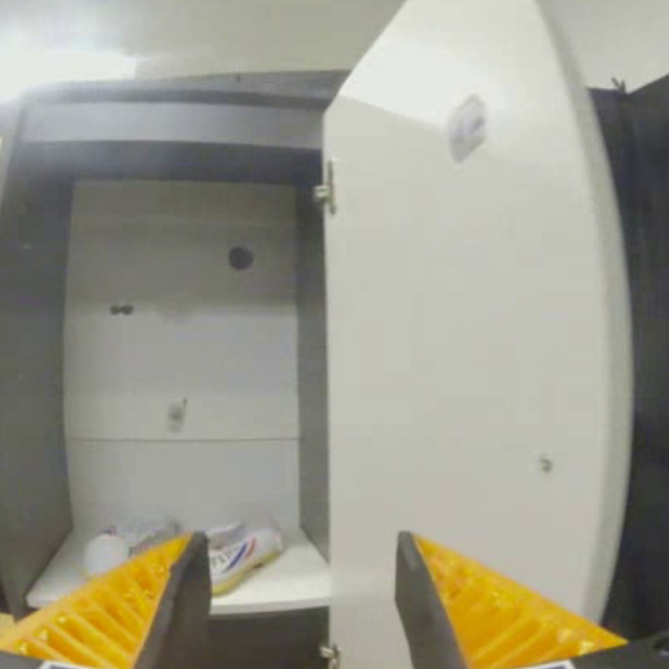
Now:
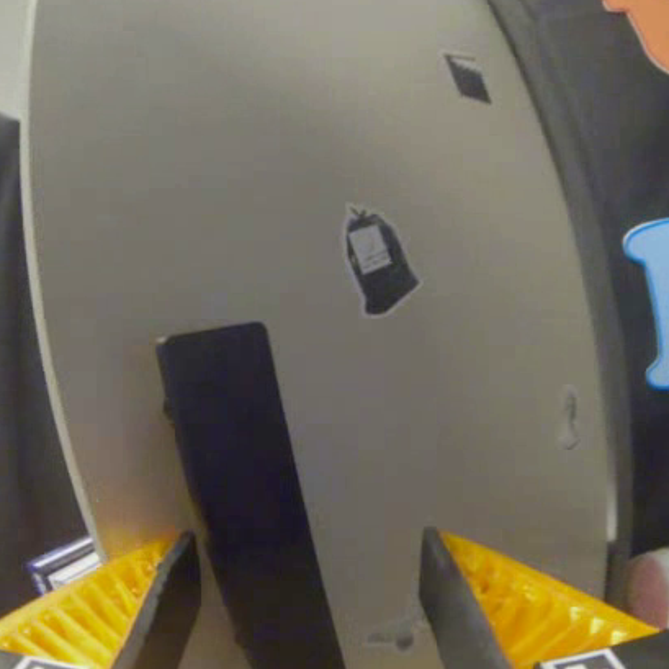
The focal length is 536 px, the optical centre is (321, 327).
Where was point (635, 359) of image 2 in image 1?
hidden
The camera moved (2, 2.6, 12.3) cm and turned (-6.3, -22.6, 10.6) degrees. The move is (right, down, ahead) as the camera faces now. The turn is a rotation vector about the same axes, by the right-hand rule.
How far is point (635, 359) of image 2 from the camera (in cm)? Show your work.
In image 1: hidden, so can't triangulate
Depth ≈ 82.1 cm
